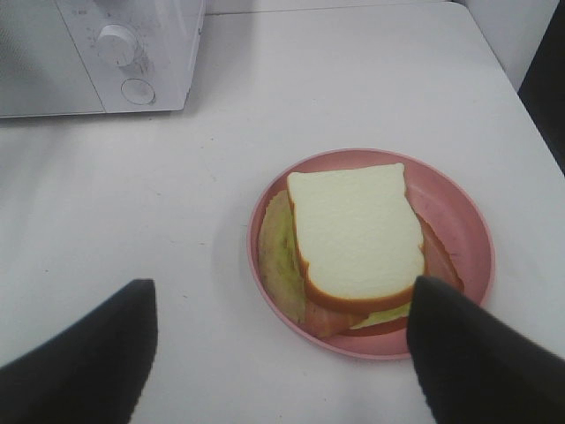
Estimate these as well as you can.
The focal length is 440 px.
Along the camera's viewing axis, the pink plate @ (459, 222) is 16 inches out.
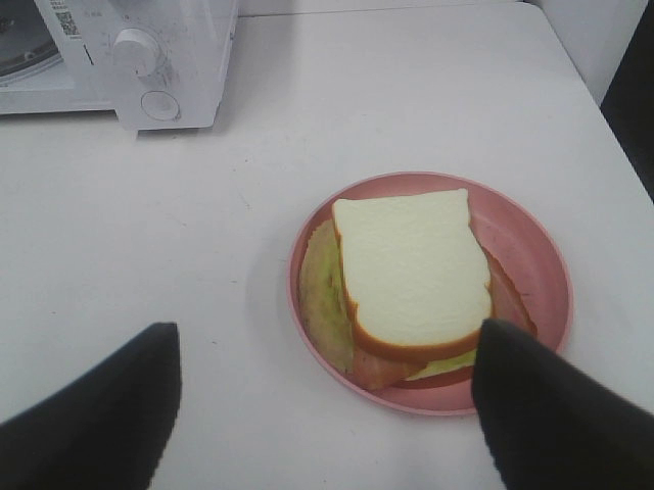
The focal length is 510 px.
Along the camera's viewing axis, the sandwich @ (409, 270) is 14 inches out.
